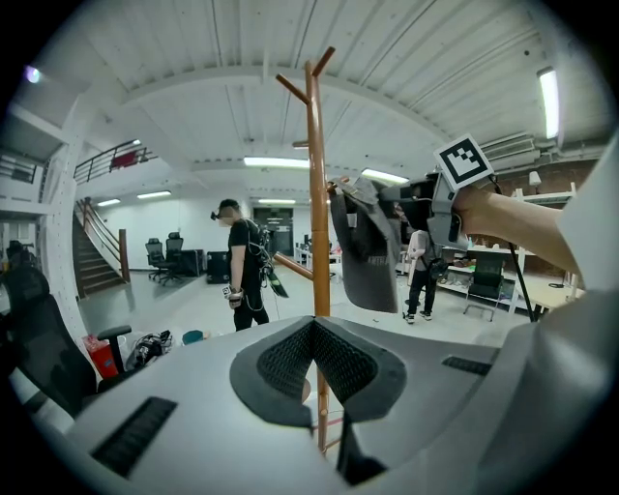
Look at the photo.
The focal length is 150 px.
Work out whether the spot at column 193, row 206 or the spot at column 282, row 218 is the more distant one.
The spot at column 282, row 218.

the depth at the spot at column 295, row 241? Roughly is fine.
5.1 m.

Need depth of the spot at column 300, row 153 from the camera. Roughly is fine.
2.5 m.

Which one is deeper in the image, the spot at column 177, row 238 or the spot at column 294, row 213?
The spot at column 294, row 213.

